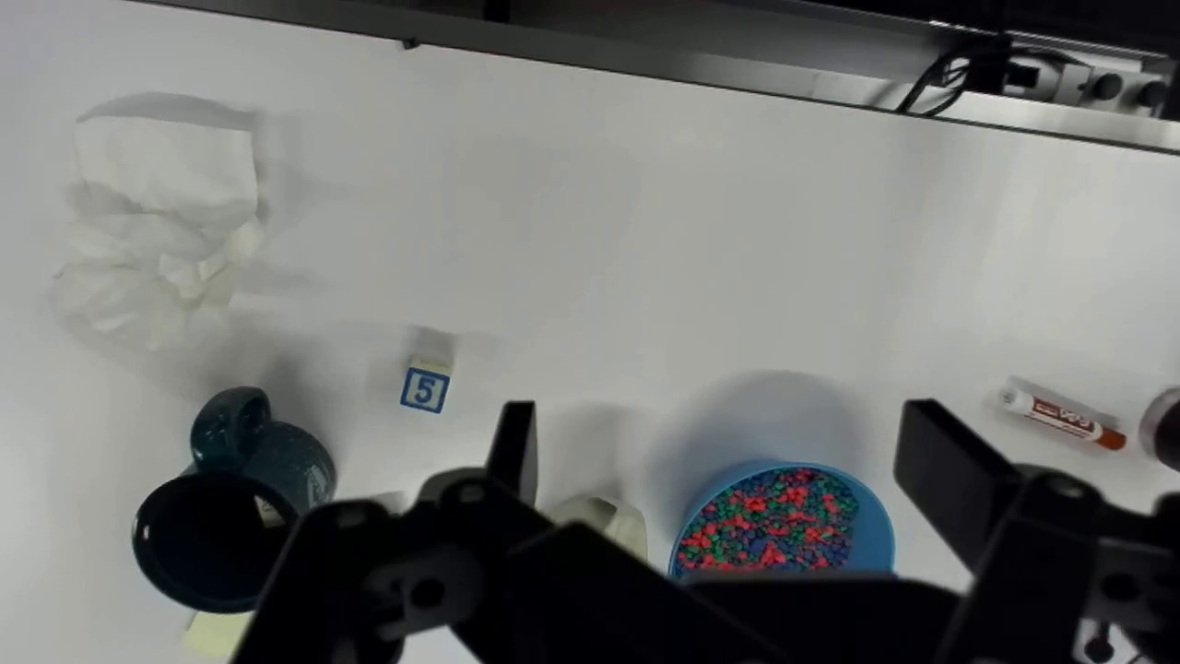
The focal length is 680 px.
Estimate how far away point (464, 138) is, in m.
0.458
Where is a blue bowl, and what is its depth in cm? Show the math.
Pixel: (872, 535)
Edges: (684, 519), (887, 515)
Size in pixels = √((887 − 684)² + (519 − 515)²) = 203 px
Physical size ≈ 15.6 cm
Depth = focal length × physical size ÷ size in pixels = 680 × 15.6 ÷ 203 = 52.3 cm
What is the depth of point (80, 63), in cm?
42.3
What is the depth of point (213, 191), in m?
0.445
